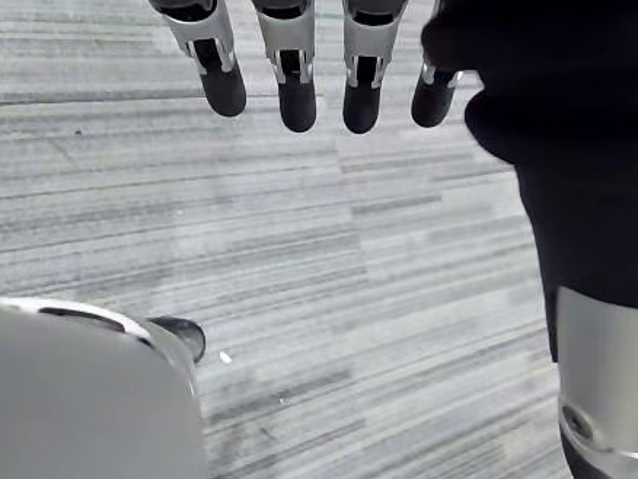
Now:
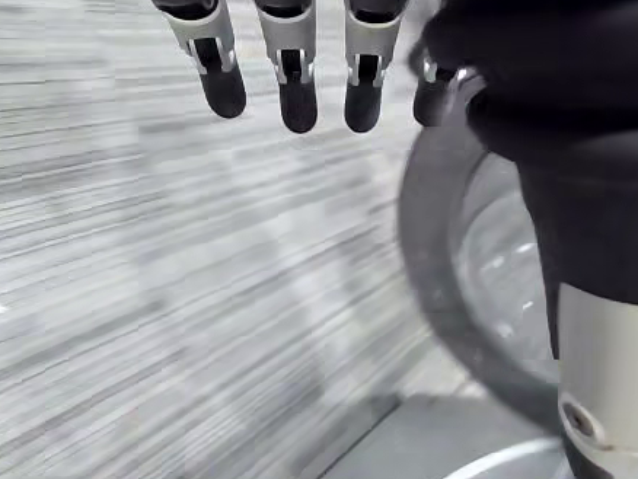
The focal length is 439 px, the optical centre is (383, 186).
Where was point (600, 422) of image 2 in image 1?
on the gripper
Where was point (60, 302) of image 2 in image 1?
[274, 359]
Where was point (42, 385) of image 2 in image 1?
[254, 429]
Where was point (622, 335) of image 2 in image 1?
on the gripper
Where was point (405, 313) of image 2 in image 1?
hidden
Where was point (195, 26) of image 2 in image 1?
on the gripper
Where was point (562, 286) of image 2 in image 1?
on the gripper
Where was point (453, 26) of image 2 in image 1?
on the gripper
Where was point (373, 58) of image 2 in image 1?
on the gripper
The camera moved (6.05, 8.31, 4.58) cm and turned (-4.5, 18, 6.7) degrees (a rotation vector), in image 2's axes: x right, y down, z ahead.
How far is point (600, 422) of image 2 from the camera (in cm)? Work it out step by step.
Match in image 1: it moves with the camera, so can't triangulate
Depth by eye ≈ 9.6 cm
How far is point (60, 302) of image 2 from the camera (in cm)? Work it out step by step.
Match in image 1: (274, 359)
Lens distortion: small
With the camera's turn undone = (274, 359) rotated by (4.5, -18, -6.7) degrees = (139, 361)
Shift in x = 139 - 60 = 79 px
Pixels from centre = 139 - 383 = -244 px
Depth = (focal length · move right - pixels from centre · move ahead) / shift = (439 · 6.05 - (-244) · 4.58) / 79 = (2655.95 - (-1117.52)) / 79 = 3773.47 / 79 = 47.8 cm
